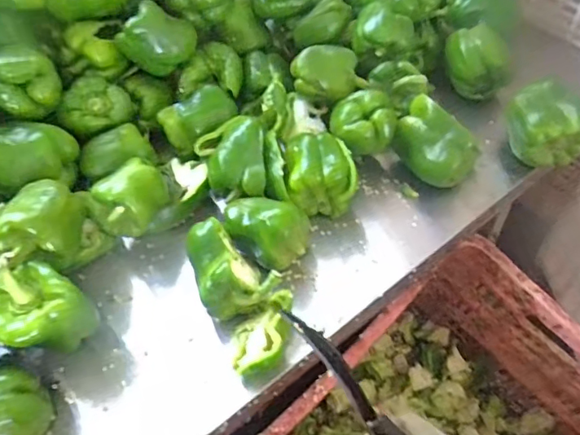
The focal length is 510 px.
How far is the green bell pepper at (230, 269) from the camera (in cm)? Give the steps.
Edge pixels: (213, 216), (242, 315)
Actual size ~ 10.6 cm
Size in the image = sqrt((242 - 213)**2 + (315 - 216)**2) = 103 px
Depth = focal length * actual size / size in the image = 510 * 10.6 / 103 = 52.5 cm
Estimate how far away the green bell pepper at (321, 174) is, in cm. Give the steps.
Edge pixels: (322, 131), (322, 215)
Actual size ~ 9.4 cm
Size in the image = 215 - 131 = 84 px
Depth = focal length * actual size / size in the image = 510 * 9.4 / 84 = 57.1 cm
